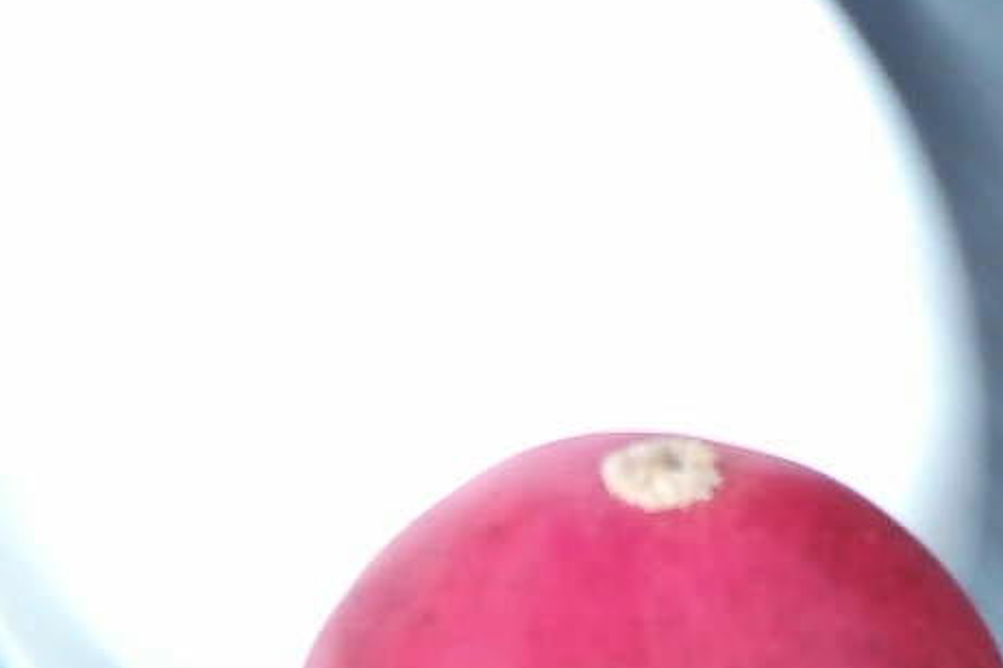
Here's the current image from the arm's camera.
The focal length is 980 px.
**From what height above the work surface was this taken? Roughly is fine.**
0.18 metres

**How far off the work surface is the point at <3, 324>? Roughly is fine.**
0.02 metres

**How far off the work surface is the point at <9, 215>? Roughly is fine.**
0.02 metres

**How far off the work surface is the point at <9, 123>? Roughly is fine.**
0.02 metres

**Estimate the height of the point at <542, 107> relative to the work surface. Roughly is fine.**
0.00 metres

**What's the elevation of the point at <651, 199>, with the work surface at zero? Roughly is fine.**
0.00 metres

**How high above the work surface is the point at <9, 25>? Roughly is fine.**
0.02 metres

